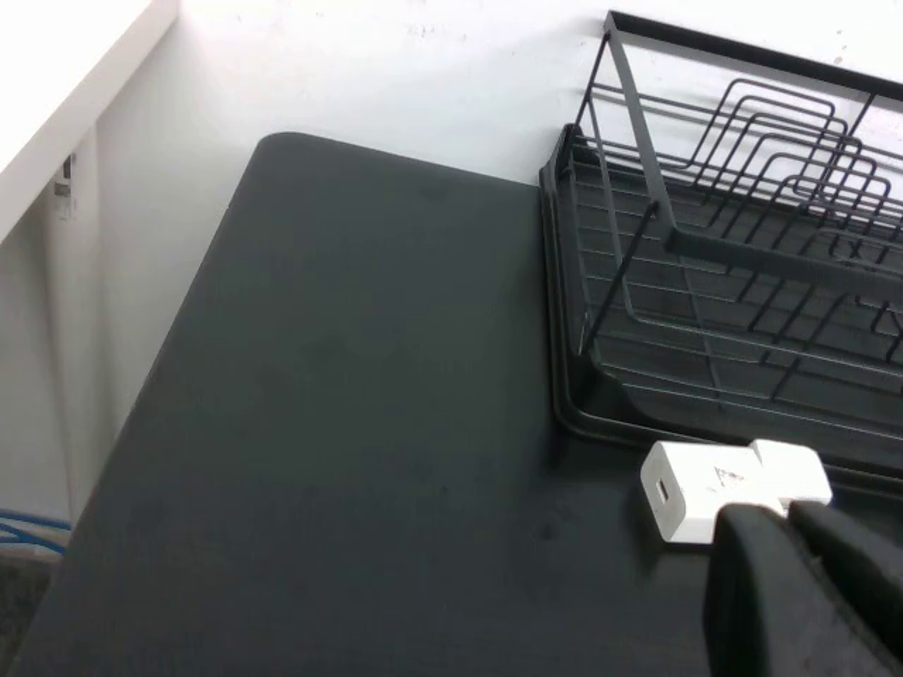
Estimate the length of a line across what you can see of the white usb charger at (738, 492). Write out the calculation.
Physical span ~ 9.8 cm
Edges: (644, 494), (831, 491)
Span in the image = sqrt((831 - 644)**2 + (494 - 491)**2) = 187 px
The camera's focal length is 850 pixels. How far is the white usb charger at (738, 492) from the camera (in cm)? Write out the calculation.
Depth = focal length * physical span / span in the image = 850 * 9.8 / 187 = 44.5 cm
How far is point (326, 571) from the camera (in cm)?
37.8
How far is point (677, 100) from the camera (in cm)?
71.7
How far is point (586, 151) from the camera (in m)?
0.727
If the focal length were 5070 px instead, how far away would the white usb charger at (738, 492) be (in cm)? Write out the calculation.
Depth = focal length * physical span / span in the image = 5070 * 9.8 / 187 = 265.7 cm
